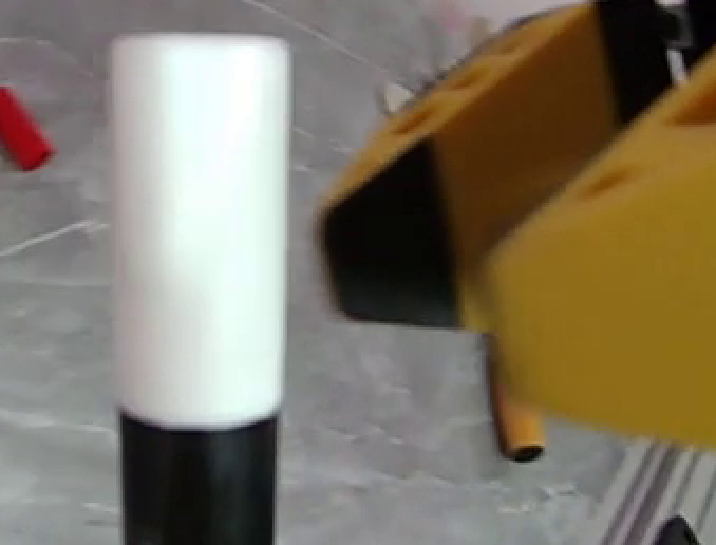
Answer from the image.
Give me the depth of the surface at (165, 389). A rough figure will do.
71 millimetres
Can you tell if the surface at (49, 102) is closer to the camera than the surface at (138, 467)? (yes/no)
no
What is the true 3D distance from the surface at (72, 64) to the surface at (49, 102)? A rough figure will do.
31 millimetres
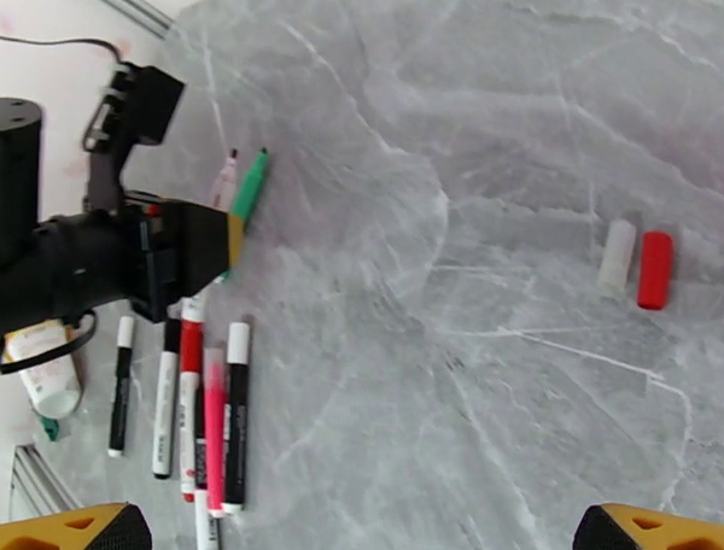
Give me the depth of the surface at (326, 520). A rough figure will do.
303 millimetres
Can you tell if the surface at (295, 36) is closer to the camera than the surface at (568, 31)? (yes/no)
no
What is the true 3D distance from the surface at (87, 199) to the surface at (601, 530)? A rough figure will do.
315 millimetres
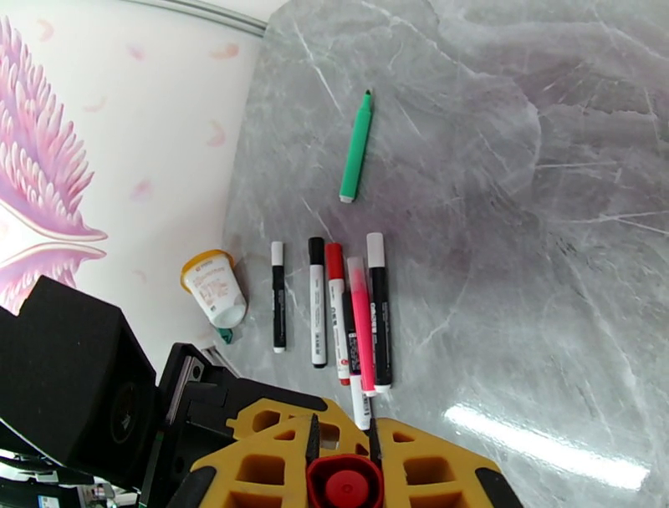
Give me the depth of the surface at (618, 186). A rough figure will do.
167 millimetres
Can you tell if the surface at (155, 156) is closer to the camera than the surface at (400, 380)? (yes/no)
no
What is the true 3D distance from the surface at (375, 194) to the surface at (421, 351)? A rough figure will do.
154 millimetres
